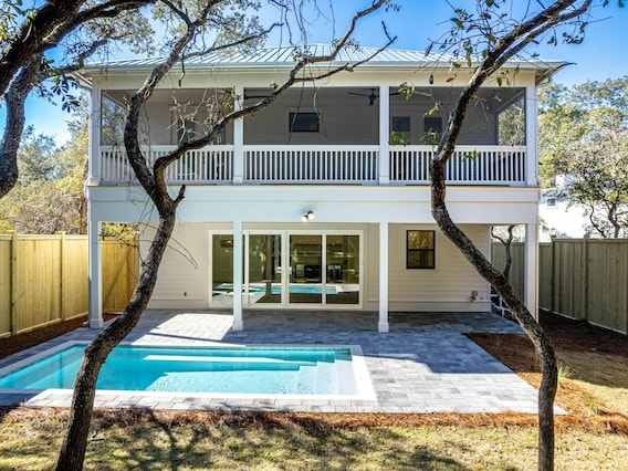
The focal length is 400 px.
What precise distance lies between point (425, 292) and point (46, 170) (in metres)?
25.6

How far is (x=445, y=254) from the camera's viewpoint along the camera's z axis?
11707 millimetres

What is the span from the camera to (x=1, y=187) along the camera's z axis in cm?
354

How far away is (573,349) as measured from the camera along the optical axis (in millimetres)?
7602

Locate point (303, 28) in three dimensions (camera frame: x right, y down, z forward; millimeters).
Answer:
(-149, -2917, 5678)

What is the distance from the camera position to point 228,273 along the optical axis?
39.0 ft

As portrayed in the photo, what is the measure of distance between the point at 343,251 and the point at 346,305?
5.11ft

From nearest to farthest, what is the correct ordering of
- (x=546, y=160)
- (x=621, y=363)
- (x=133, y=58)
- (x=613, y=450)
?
(x=613, y=450) → (x=621, y=363) → (x=133, y=58) → (x=546, y=160)

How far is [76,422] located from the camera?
9.85ft

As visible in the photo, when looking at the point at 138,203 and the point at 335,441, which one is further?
the point at 138,203

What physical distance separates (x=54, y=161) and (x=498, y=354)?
27.7 metres

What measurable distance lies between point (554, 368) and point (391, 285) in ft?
28.6

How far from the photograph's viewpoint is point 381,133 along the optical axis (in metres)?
8.91

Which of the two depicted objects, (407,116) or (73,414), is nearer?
(73,414)

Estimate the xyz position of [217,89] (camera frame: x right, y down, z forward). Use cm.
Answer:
(-219, -331, 910)

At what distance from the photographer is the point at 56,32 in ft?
13.0

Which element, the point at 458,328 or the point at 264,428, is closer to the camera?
the point at 264,428

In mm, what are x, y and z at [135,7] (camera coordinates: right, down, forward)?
(-2118, -2707, 4762)

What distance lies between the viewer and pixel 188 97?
10.9m

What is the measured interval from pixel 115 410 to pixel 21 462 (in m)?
1.14

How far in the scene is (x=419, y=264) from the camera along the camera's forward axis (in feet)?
38.6

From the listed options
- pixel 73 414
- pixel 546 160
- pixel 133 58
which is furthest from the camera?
pixel 546 160

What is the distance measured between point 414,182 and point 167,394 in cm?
642
